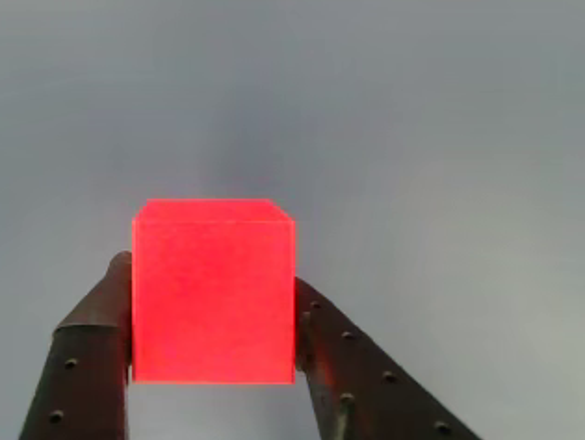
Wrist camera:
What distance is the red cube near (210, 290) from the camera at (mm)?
Approximately 108 mm.
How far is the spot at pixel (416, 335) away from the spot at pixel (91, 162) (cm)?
Approximately 15.5 cm.
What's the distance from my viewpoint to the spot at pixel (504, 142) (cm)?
Approximately 21.0 cm.
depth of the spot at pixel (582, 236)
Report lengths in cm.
Approximately 22.2 cm.
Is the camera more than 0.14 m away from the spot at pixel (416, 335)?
Yes.
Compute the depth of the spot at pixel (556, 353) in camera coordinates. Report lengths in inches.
Approximately 9.0 in.
